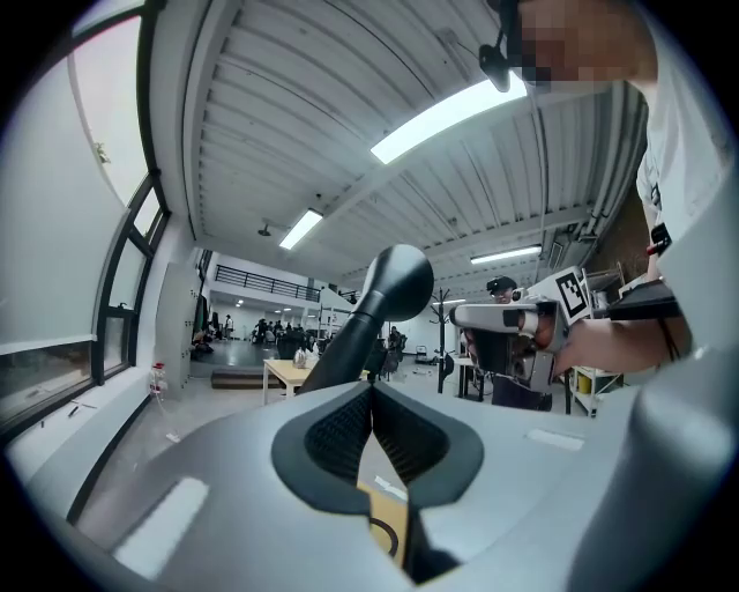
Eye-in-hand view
Input: closer to camera: the spot at (233, 402) or the spot at (500, 242)?
Output: The spot at (233, 402).
Input: How much distance separates the camera from the spot at (456, 162) in metres?
Output: 1.43 meters.
Input: Estimate depth: the spot at (210, 360). Give it in metres.
Output: The depth is 2.96 meters.
Input: What distance separates the spot at (254, 380) from the camera in metres?
Output: About 2.82 meters from the camera.
Input: farther from camera: the spot at (216, 383) than the spot at (366, 257)? Answer yes or no.
Output: no
Input: What distance separates the spot at (254, 380) from the spot at (210, 360) in metres?
Output: Looks like 1.33 meters.
Input: Using depth, how far is the spot at (366, 257) from the spot at (500, 242) in metres?
Output: The distance is about 2.70 meters.
